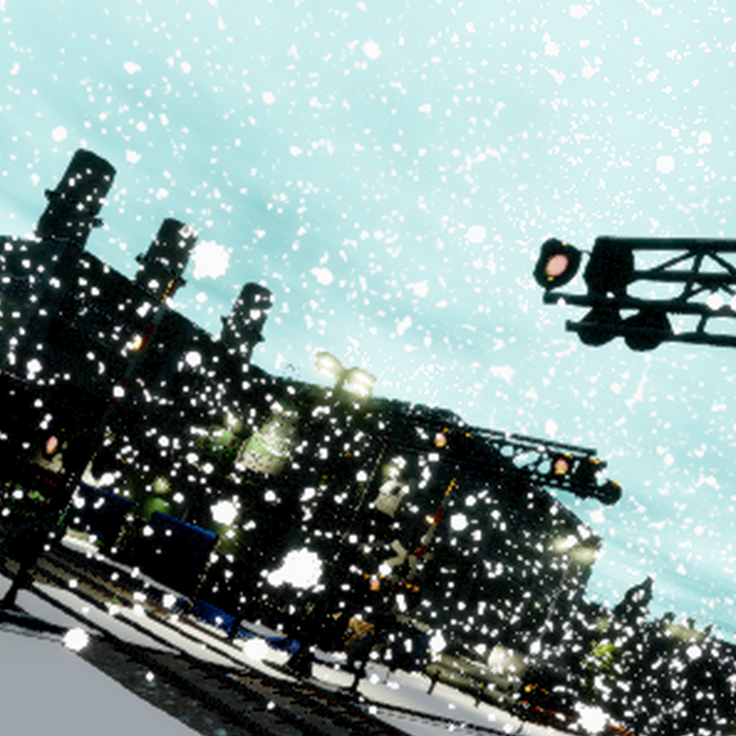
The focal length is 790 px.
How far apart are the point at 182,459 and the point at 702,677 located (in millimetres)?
52051

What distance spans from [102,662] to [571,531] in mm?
46281

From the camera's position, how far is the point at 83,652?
15559 mm

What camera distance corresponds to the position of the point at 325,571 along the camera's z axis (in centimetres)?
4084

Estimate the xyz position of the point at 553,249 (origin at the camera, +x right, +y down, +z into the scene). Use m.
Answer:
(2.62, -1.53, 11.35)

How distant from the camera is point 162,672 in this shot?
50.8ft

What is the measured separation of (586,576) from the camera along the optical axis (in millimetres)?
61552

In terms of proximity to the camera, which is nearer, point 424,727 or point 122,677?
point 122,677

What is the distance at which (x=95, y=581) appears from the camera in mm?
27614

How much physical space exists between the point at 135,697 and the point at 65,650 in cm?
260

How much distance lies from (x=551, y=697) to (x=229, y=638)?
3062 cm

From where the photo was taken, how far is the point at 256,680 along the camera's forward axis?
19.5 m

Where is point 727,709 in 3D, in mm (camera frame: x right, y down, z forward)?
(33528, 31712, 66150)

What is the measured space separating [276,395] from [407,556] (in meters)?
33.4

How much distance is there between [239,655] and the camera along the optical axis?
22353 mm

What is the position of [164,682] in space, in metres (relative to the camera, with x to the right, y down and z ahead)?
(-3.95, 6.20, 15.00)

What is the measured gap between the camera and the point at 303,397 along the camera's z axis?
5268 cm

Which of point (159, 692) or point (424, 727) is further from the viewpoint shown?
point (424, 727)

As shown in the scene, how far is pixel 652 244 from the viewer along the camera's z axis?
1094cm

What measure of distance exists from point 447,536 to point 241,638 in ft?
73.8
